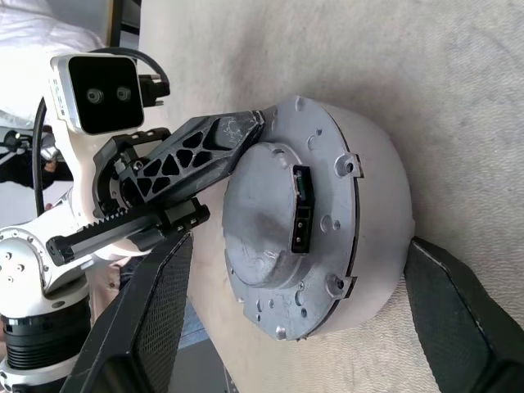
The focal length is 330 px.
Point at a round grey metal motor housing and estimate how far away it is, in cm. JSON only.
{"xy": [328, 238], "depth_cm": 9.5}
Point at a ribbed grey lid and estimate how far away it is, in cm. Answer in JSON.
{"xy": [278, 221], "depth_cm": 10.5}
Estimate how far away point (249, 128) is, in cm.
12.5
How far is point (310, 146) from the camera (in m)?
0.105
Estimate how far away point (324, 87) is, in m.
0.147
